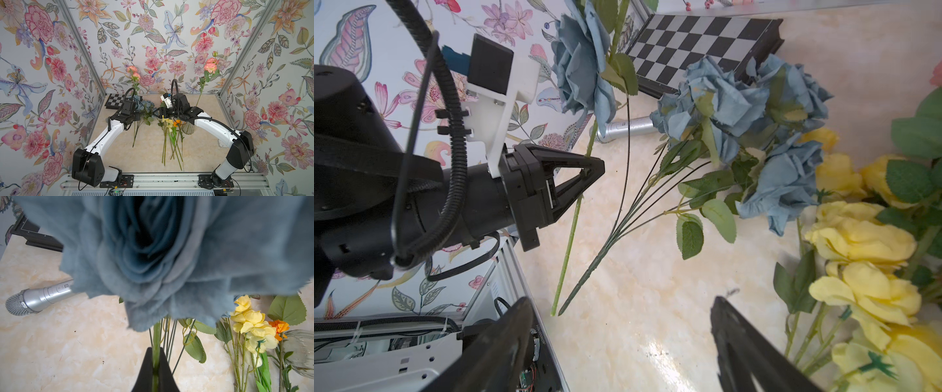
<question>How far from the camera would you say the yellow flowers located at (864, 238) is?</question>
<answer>6.8 in</answer>
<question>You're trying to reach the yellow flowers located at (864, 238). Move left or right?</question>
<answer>Right</answer>
